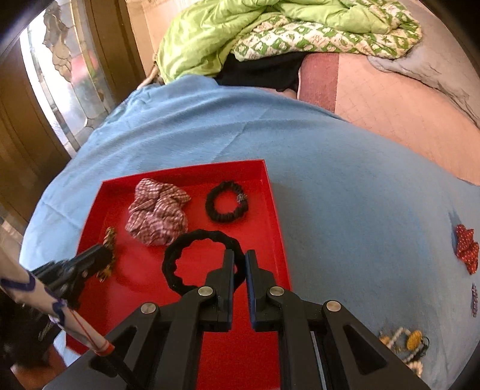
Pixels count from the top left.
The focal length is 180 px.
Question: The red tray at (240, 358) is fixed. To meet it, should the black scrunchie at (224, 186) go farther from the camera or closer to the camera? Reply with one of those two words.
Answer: closer

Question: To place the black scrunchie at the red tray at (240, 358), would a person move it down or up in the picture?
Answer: down

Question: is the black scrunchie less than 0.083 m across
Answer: Yes

